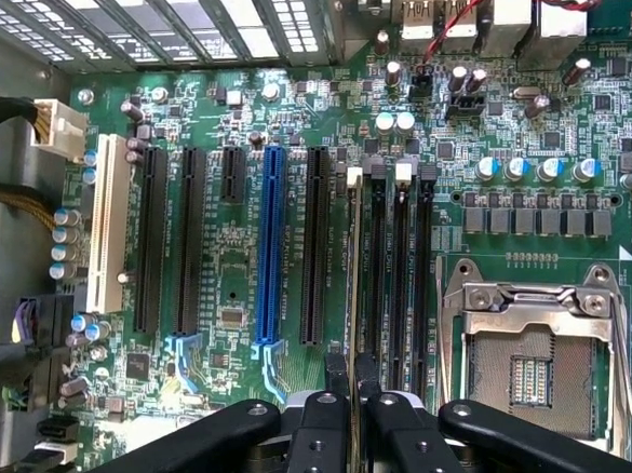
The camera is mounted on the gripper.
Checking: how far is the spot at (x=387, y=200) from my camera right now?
19.3 cm.

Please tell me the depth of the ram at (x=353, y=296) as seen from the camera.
18.9 cm.

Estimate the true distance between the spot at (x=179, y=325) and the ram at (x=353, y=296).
8.2 cm.

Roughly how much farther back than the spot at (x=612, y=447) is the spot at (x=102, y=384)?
3.9 cm.

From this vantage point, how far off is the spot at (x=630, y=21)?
18.4 cm.

